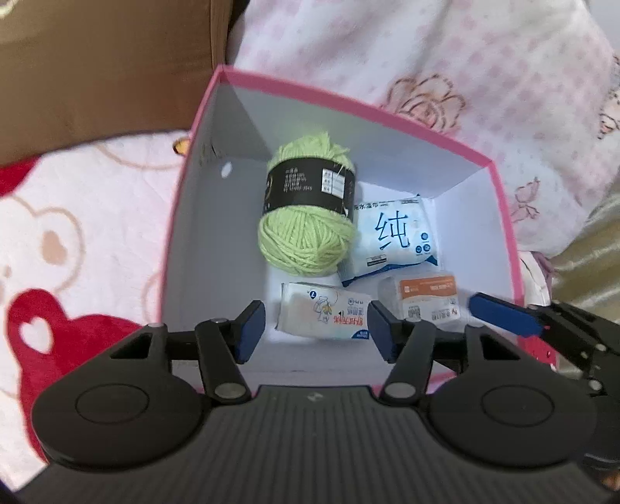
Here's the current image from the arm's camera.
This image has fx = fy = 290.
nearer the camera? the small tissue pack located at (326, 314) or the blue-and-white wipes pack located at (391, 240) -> The small tissue pack
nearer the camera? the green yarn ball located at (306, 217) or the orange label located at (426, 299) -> The green yarn ball
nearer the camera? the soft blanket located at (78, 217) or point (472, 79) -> The soft blanket located at (78, 217)
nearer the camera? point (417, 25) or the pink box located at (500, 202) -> Point (417, 25)
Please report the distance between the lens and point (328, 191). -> 21.1 cm
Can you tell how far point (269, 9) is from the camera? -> 19.5 cm
